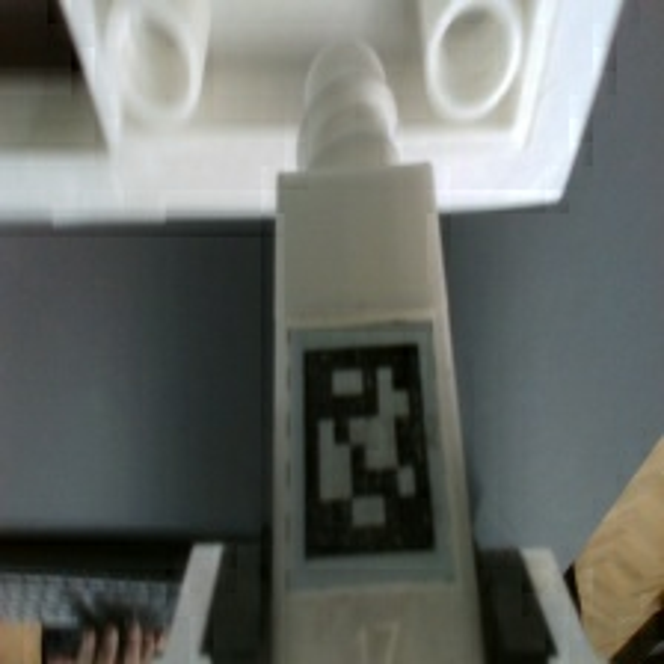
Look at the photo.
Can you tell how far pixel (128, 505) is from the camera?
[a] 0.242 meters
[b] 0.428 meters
[b] 0.428 meters
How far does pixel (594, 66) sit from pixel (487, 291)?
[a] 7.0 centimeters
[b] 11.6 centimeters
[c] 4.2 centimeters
[b] 11.6 centimeters
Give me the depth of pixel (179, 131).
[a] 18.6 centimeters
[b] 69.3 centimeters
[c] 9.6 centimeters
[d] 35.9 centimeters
[a] 18.6 centimeters
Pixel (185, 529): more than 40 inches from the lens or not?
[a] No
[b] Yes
[a] No
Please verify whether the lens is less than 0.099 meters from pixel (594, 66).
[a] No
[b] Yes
[a] No
